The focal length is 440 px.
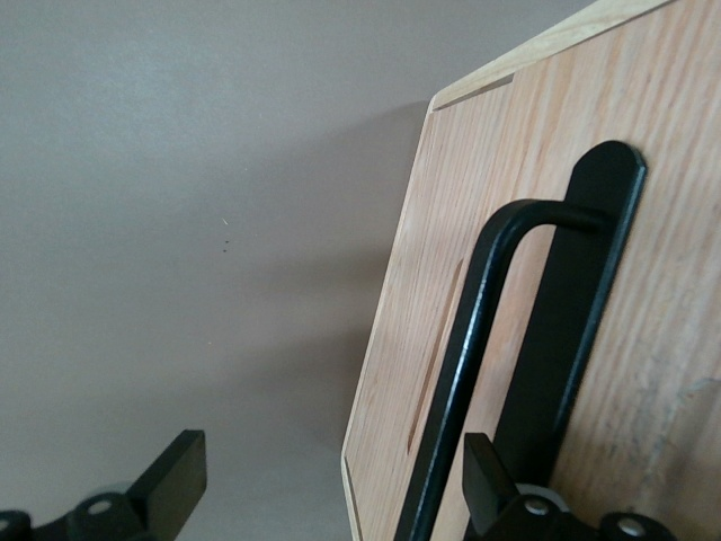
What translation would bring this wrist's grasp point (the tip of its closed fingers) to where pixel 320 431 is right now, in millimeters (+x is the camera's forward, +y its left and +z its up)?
(252, 29, -94)

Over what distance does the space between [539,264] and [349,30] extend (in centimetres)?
27.4

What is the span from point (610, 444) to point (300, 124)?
0.310 metres

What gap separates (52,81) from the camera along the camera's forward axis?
310 millimetres

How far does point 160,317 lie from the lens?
362mm

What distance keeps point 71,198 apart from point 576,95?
345mm

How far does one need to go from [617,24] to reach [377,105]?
0.763 ft

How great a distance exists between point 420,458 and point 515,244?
0.237 feet

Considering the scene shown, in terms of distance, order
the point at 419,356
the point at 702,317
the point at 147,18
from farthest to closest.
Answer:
1. the point at 147,18
2. the point at 419,356
3. the point at 702,317

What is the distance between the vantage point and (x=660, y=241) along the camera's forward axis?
10.5cm

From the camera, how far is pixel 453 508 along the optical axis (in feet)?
0.589

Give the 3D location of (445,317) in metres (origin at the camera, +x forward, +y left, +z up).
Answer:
(0.236, -0.044, -0.022)

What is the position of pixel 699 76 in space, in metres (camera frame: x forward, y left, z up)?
(0.104, -0.080, 0.048)

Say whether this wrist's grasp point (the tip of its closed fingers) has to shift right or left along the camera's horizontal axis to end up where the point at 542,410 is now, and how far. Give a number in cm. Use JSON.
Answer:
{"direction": "right", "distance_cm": 6.6}

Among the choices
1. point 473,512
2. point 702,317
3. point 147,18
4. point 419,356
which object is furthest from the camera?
point 147,18

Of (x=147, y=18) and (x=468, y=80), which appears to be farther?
(x=147, y=18)

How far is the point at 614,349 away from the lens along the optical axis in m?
0.113

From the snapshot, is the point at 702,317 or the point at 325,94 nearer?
the point at 702,317

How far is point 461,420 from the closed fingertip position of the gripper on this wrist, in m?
0.057

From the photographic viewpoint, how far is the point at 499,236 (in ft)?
0.382

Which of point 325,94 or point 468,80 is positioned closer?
point 468,80

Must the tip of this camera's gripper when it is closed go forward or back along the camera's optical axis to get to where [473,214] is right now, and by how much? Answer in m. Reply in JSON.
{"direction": "forward", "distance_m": 0.059}

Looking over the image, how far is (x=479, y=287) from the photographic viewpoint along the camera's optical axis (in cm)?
11.9

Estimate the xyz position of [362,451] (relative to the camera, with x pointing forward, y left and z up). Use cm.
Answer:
(35.2, 0.1, -14.1)

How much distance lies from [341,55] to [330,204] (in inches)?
4.57

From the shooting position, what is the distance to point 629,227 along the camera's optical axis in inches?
4.51

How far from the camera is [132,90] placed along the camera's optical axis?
32.0cm
